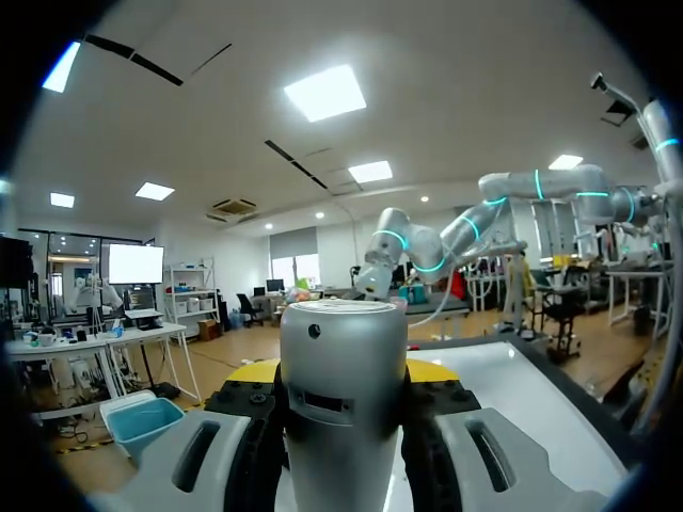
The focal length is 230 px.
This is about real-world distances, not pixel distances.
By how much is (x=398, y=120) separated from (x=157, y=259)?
284.4 centimetres

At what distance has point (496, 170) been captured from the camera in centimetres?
306.9

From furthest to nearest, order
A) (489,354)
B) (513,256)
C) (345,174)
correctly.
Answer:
(345,174) → (513,256) → (489,354)

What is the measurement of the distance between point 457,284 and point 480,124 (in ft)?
10.051

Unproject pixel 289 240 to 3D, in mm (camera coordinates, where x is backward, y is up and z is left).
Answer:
(-5746, 616, 1488)

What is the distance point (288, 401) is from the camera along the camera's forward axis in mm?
77

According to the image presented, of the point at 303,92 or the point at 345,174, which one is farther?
the point at 345,174

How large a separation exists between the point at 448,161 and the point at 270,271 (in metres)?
4.891

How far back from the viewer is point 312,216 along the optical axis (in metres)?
4.927

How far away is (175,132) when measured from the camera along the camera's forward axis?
4.994 feet

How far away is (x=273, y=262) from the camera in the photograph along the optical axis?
5795mm

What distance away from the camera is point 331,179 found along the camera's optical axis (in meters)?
3.494

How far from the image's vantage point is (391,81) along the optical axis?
1470mm

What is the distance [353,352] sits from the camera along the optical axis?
0.232ft

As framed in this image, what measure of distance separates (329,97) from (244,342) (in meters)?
3.878

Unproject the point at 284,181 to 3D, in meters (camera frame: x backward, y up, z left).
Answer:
(-3.316, 1.303, 0.987)

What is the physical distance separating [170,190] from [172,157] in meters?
0.977

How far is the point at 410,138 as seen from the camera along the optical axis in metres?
2.408

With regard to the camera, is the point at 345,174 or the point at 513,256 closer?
the point at 513,256

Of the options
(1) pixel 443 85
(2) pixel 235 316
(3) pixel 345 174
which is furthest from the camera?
(2) pixel 235 316

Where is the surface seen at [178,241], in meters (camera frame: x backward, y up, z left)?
(-3.845, 0.484, 3.596)

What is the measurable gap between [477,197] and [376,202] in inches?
93.98

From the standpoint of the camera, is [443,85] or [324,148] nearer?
[443,85]
